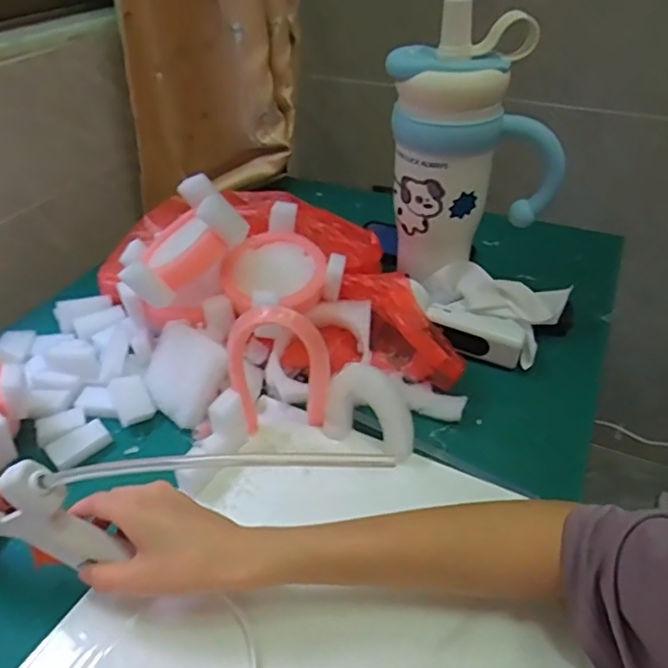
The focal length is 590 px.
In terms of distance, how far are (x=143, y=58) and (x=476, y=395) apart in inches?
28.09

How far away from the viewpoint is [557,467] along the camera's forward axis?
1.614ft

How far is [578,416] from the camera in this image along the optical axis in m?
0.538

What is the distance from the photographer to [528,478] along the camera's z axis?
1.577 ft

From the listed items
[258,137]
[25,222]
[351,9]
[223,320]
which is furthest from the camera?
[351,9]

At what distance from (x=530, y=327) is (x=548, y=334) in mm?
27

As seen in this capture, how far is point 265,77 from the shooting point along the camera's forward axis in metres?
0.799

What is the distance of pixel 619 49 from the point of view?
3.365ft

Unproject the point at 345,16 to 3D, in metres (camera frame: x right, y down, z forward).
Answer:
(0.021, -0.612, 1.133)

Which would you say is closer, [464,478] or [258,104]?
[464,478]

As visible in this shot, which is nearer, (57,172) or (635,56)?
(57,172)

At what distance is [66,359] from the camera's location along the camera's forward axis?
1.791 feet

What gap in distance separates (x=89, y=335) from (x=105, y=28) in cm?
45.7

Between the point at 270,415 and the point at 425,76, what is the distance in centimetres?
32.5

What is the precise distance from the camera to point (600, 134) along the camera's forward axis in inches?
41.04

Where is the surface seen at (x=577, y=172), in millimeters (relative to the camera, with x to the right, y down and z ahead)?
(457, -303, 1104)

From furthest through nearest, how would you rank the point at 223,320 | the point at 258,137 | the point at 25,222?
the point at 258,137 > the point at 25,222 > the point at 223,320

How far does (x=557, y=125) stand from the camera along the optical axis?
108.0cm

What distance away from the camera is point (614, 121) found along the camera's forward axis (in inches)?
39.98

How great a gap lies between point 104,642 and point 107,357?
261 mm

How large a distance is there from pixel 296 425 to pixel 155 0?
657 mm

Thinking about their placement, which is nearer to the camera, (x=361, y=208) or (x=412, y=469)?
(x=412, y=469)

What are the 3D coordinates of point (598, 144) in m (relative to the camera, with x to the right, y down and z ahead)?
(0.476, -0.340, 1.056)
